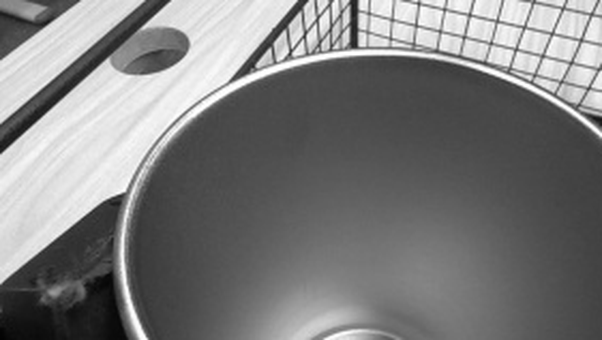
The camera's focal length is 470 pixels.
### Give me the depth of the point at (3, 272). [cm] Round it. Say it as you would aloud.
Twenty-one centimetres

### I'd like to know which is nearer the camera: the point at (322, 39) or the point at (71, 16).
The point at (322, 39)

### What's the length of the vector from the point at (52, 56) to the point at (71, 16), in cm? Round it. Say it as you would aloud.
Five centimetres

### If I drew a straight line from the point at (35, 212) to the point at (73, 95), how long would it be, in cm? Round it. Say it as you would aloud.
Eight centimetres

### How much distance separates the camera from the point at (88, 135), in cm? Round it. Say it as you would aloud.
Twenty-six centimetres

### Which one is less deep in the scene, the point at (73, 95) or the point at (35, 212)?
The point at (35, 212)

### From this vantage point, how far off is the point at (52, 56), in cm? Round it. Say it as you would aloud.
Thirty-one centimetres

